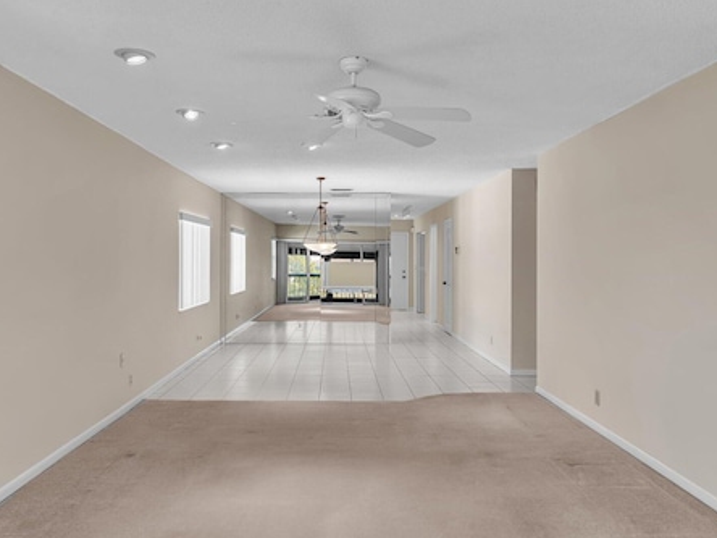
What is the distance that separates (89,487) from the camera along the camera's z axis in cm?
354

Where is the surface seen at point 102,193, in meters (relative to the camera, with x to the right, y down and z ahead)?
(-1.98, -0.59, 4.86)

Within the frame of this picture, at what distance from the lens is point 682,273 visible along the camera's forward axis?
375 centimetres

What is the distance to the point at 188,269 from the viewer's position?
801 cm

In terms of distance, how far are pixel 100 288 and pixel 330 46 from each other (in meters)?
2.78

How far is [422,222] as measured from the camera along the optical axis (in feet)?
45.3

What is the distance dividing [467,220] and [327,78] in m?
6.22

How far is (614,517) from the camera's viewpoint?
3.26 m

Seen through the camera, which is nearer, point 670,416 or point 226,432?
point 670,416

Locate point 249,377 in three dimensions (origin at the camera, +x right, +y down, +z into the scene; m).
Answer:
(-1.21, 1.20, 7.01)

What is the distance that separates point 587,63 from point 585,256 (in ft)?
6.71

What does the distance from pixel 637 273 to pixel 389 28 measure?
2479 millimetres

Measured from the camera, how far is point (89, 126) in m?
4.59

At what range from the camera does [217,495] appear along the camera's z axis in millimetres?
3469

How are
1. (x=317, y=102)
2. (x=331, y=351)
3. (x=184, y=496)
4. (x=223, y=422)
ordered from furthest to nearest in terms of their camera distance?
(x=331, y=351), (x=223, y=422), (x=317, y=102), (x=184, y=496)

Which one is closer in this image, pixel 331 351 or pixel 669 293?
pixel 669 293

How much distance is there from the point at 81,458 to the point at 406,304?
33.8ft

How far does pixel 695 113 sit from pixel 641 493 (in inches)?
83.6

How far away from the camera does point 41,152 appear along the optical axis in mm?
3841

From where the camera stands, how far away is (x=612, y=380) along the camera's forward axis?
464 centimetres

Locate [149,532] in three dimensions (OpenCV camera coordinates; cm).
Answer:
(-100, 125, 297)

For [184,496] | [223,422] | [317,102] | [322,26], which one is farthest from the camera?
[223,422]
